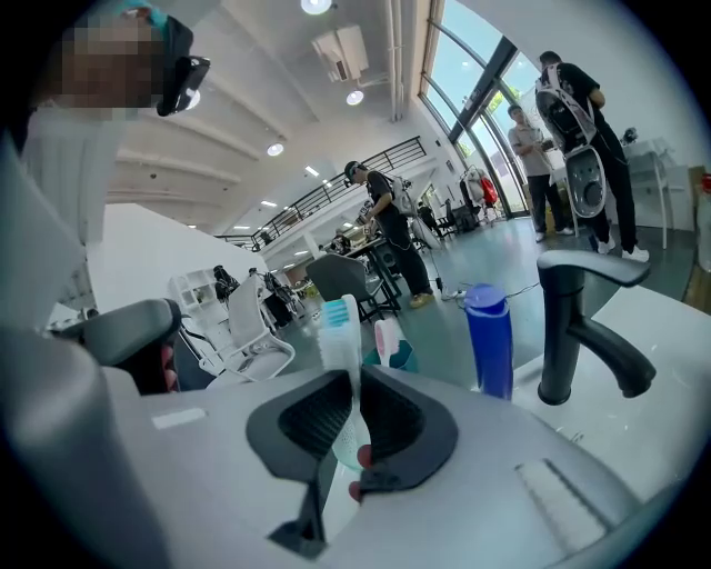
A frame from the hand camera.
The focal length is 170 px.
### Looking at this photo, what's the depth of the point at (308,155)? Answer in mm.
about 5071mm

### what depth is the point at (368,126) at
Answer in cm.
about 438.7cm

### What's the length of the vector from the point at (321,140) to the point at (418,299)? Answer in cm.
about 634.2cm

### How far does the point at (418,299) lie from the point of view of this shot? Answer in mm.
about 1569mm

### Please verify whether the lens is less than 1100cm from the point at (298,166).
yes

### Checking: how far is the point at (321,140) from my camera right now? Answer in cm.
about 477.9cm

